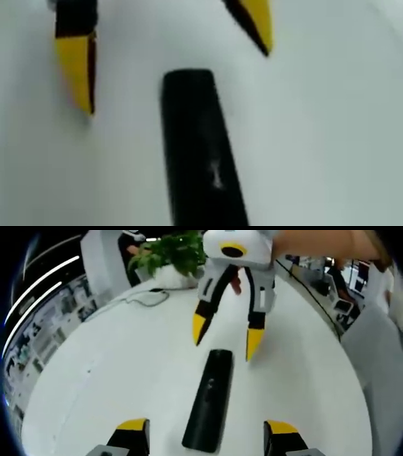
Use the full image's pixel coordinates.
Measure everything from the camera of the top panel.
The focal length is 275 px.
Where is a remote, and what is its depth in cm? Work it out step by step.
Location: (206, 181)
Edges: (168, 191), (238, 177)
Span in pixels = √((238 − 168)² + (191 − 177)²) = 71 px
Real span ≈ 4.2 cm
Distance from the camera = focal length × real span / span in pixels = 275 × 4.2 / 71 = 16.3 cm
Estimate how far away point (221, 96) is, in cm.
20.4
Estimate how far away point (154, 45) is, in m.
0.229
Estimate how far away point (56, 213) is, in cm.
14.4
